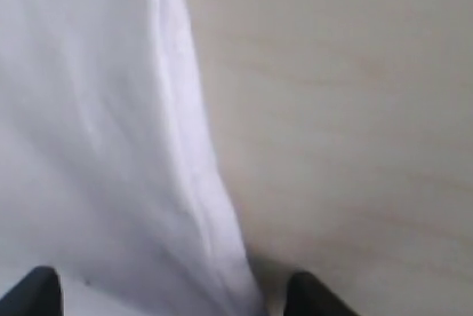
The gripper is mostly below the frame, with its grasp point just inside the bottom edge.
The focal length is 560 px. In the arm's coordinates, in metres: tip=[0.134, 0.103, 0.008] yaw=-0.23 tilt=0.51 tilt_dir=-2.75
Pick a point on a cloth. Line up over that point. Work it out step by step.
Cloth: pixel (14, 126)
Spot straight below the gripper: (203, 269)
Error right in the picture ≈ -0.050 m
Error up in the picture ≈ 0.022 m
Picture right, in the arm's axes = (cos(yaw), sin(yaw)) = (cos(-0.23), sin(-0.23)) = (0.974, -0.228)
Picture up, in the arm's axes = (-sin(yaw), cos(yaw)) = (0.228, 0.974)
Move = error right × picture right + error up × picture up = -0.050 × (0.974, -0.228) + 0.022 × (0.228, 0.974) = (-0.044, 0.033) m
Target = tip + move = (0.134, 0.103) + (-0.044, 0.033) = (0.090, 0.136) m
Distance to move = √((-0.044)² + 0.033²) = 0.055 m
Lined up before moving (within 0.02 m)? 0.055 ≥ 0.02, so no
